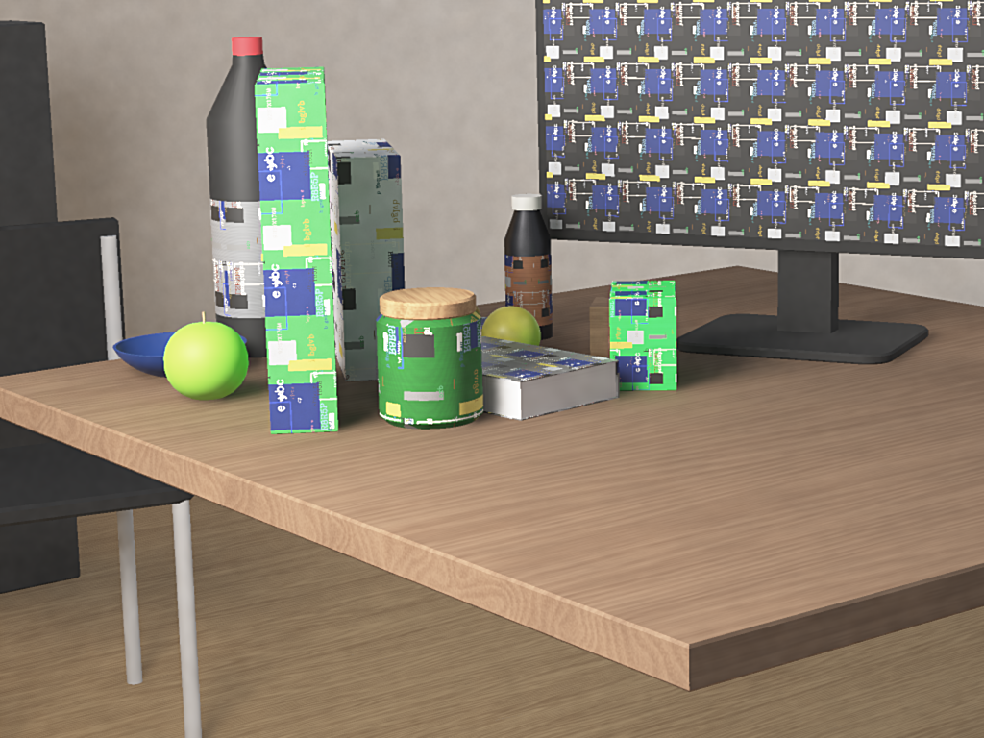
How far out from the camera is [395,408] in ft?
6.26

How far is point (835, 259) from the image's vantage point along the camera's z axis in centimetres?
222.2

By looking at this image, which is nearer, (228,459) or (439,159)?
(228,459)

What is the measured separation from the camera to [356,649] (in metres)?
4.26

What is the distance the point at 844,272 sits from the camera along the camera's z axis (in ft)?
17.41

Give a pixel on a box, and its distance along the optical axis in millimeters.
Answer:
(363, 246), 2082 millimeters

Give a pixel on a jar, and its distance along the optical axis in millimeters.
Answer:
[430, 357], 1887 millimeters

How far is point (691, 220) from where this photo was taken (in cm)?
225.5

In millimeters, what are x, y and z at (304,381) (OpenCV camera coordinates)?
(-158, 11, 1893)

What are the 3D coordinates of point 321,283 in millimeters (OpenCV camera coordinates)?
(-142, -71, 1878)

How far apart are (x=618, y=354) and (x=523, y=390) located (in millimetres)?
136

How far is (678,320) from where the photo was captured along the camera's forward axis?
2.37 meters

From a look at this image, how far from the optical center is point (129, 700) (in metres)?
4.02

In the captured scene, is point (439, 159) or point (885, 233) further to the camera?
point (439, 159)

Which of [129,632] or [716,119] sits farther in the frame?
[129,632]

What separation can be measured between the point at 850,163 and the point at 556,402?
0.42 meters

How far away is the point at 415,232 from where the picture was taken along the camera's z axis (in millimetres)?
5685

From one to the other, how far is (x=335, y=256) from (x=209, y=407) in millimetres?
225

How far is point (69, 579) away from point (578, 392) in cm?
297.1
